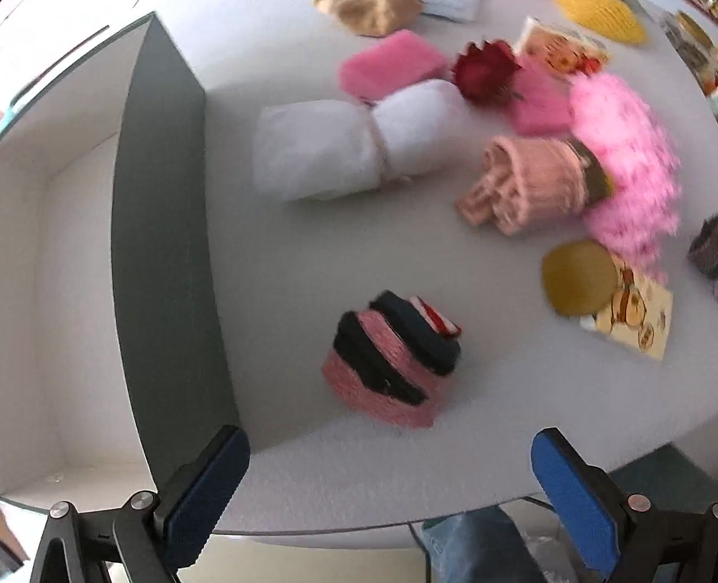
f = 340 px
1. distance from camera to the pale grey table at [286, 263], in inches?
8.2 in
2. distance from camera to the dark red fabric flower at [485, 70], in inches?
7.5 in
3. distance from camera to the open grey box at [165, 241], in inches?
6.1 in
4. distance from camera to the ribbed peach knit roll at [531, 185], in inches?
6.4 in
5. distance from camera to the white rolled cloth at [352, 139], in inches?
6.7 in
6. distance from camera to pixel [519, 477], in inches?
7.2 in
